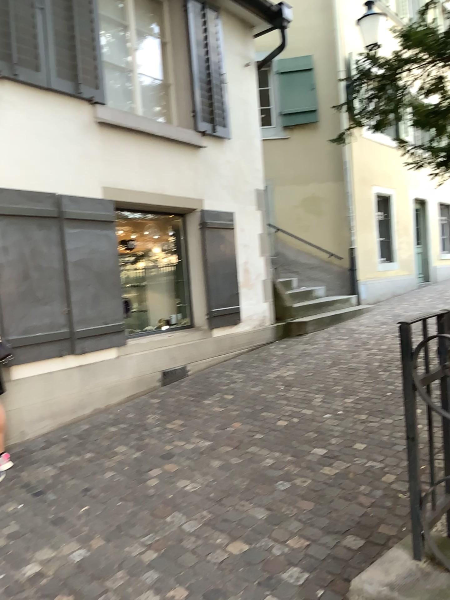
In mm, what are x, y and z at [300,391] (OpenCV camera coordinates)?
(695, 874, 4684)

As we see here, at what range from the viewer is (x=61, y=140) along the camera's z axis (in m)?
4.52

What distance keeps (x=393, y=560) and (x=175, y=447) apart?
2.23 m

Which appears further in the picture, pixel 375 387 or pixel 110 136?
pixel 110 136

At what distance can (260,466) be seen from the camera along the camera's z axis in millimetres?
3260

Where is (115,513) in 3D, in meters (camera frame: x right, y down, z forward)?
(-0.63, 1.22, 2.83)

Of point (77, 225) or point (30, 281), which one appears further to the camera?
point (77, 225)

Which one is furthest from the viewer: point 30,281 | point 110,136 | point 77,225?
point 110,136

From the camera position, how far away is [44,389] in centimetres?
427

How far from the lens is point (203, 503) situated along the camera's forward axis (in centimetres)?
286

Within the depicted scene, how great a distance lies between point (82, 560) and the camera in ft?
7.97

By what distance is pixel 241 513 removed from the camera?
2.73 meters

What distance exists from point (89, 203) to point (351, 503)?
343 centimetres

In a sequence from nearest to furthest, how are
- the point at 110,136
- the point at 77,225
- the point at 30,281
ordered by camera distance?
the point at 30,281, the point at 77,225, the point at 110,136

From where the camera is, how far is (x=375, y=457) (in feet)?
10.6

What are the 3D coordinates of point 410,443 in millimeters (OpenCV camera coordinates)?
(605, 475, 1639)

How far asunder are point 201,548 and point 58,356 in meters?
2.49

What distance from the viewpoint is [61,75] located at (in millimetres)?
4504

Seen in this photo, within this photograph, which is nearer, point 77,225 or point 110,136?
point 77,225

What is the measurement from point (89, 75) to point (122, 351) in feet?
8.76

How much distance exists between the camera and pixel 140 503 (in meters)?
2.91

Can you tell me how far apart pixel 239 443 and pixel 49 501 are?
134 cm

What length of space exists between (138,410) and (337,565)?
2709 mm
